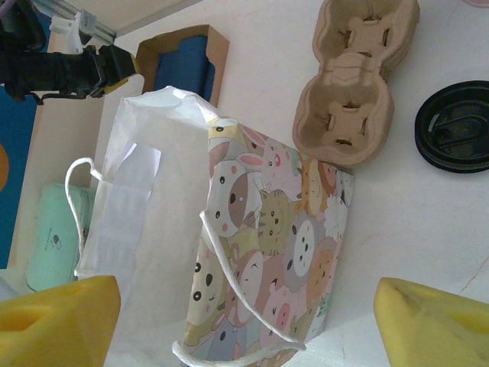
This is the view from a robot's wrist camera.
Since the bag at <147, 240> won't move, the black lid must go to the left in the image to meet it.
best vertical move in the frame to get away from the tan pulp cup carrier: down
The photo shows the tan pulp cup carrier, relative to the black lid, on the left.
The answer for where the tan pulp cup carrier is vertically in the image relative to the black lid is up.
